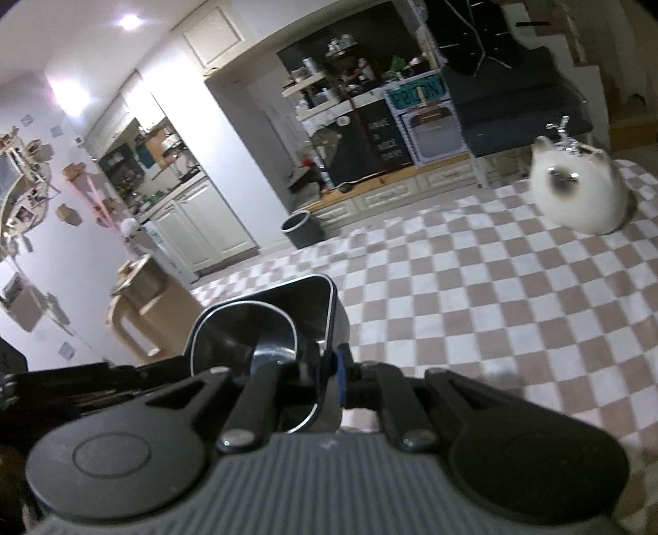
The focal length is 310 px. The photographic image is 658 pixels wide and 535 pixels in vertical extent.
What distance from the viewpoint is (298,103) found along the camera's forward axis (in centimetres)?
186.0

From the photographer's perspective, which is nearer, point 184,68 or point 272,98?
point 184,68

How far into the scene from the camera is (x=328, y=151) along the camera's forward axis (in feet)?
6.438

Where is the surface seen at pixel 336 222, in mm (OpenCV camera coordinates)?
(46, -413, 2226)

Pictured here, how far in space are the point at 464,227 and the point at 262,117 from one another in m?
2.190

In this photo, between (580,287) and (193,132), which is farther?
(193,132)

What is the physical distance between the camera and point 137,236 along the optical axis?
3.817 feet

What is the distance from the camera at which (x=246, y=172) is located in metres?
2.056

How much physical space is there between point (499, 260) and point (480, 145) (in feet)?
4.426

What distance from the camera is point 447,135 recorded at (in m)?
1.633

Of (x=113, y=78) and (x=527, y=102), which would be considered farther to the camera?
(x=113, y=78)

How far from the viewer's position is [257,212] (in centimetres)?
228.3

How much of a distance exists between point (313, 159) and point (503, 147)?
1429mm

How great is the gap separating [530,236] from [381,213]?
177.0cm

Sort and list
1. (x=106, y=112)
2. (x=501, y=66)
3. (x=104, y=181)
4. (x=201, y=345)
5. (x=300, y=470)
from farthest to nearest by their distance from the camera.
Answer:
(x=106, y=112) > (x=501, y=66) > (x=104, y=181) > (x=201, y=345) > (x=300, y=470)

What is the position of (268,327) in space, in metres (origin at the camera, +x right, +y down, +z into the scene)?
(-0.039, 0.030, 0.189)

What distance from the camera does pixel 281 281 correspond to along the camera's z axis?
2.000 feet

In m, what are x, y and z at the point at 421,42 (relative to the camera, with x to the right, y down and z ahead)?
(0.577, -1.498, 1.447)

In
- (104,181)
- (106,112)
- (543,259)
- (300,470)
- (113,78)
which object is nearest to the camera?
(300,470)

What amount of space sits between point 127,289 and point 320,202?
1833 mm

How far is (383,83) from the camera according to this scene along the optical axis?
160.0 cm

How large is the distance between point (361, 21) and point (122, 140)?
2396 millimetres

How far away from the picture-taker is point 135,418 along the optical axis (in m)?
0.054
